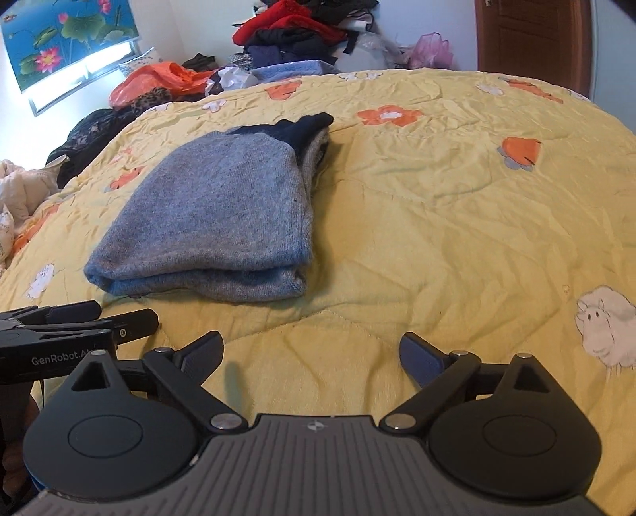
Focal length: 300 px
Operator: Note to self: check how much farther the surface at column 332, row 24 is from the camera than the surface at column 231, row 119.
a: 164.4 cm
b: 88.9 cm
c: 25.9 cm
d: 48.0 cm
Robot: b: 88.9 cm
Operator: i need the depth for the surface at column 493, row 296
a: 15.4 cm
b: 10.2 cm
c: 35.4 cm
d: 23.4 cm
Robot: a: 15.4 cm
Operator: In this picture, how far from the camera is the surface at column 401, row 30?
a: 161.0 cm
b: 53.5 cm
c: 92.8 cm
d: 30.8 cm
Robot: a: 161.0 cm
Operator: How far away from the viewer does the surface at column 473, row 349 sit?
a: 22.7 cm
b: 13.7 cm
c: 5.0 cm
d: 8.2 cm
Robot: b: 13.7 cm
